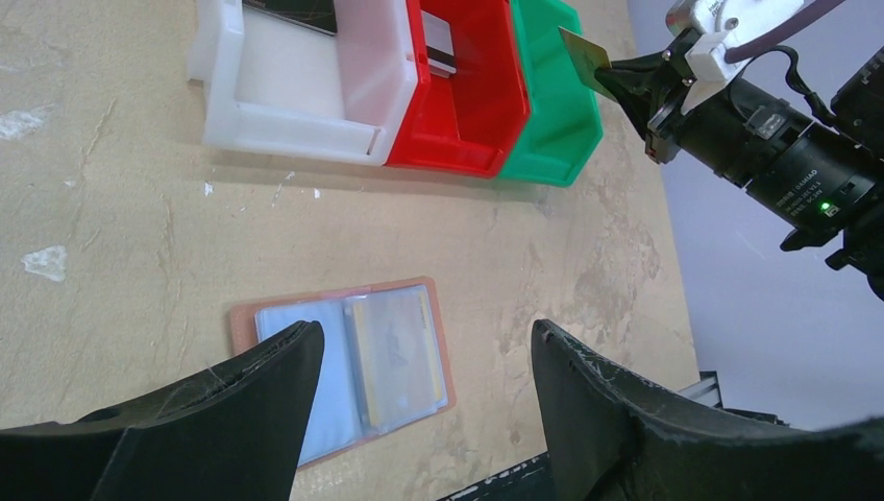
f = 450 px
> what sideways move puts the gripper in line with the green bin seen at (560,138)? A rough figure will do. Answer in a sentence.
It's 127 millimeters to the right.
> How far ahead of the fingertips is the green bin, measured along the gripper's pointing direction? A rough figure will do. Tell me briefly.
330 millimeters forward.
